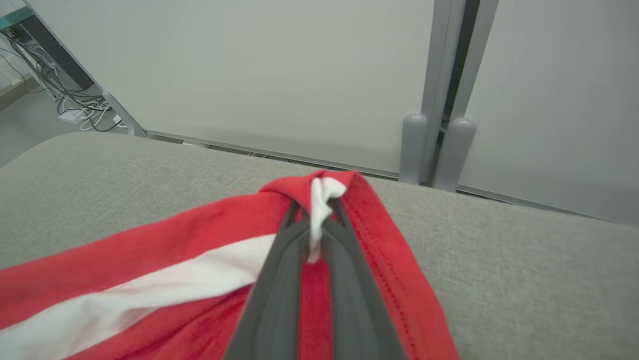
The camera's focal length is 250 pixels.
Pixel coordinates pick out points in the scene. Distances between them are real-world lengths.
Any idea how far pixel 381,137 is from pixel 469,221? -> About 307 millimetres.
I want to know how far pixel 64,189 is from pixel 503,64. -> The distance is about 546 millimetres.
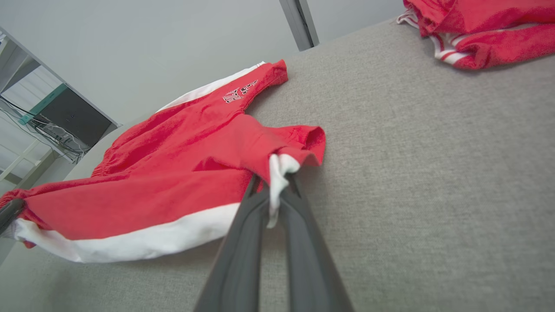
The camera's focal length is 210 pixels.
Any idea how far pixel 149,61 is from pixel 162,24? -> About 164 millimetres.
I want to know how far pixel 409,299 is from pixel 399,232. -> The distance is about 34 millimetres.
